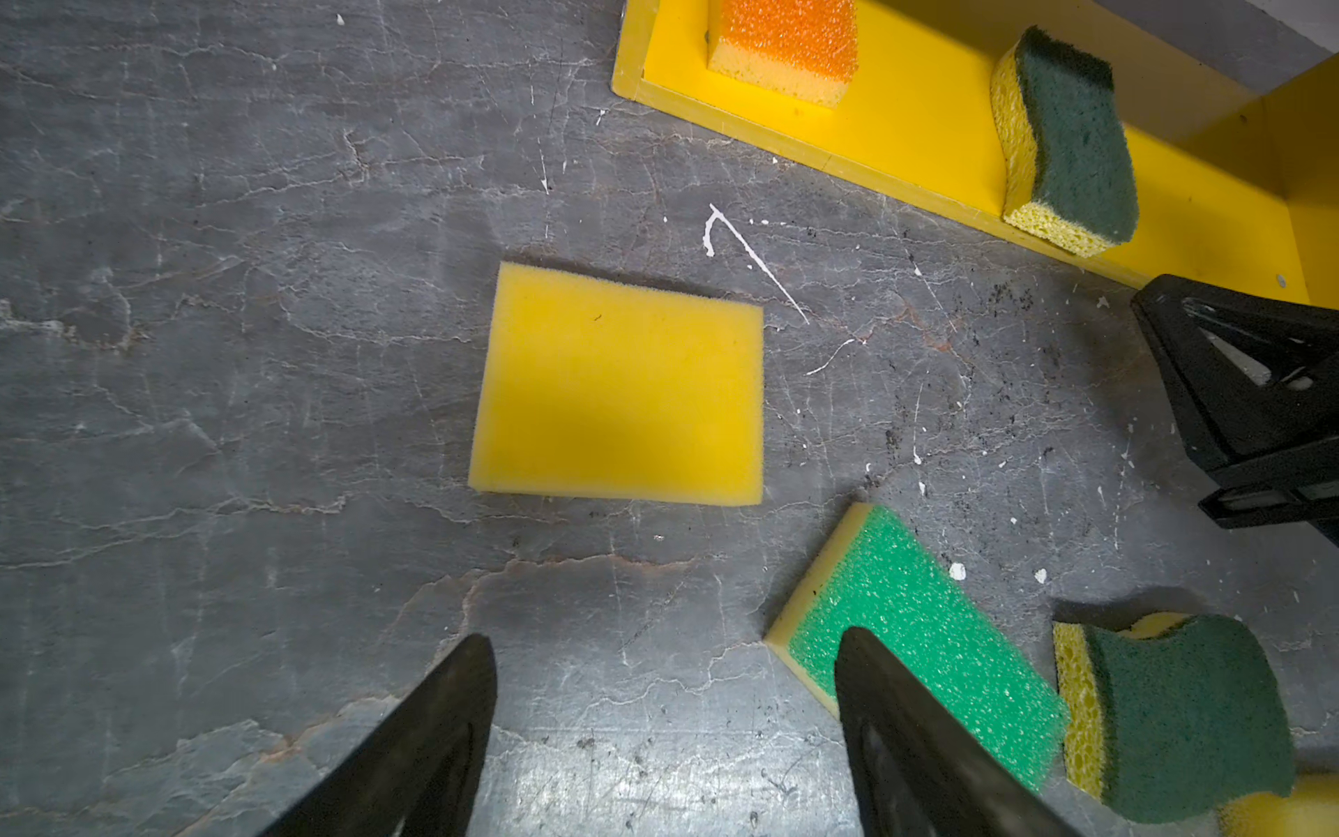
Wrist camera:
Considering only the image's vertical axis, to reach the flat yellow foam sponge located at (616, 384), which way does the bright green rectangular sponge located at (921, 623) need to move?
up
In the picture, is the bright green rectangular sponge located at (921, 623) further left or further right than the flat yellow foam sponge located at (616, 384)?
right
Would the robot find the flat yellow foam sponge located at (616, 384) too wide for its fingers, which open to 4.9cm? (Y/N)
Y.
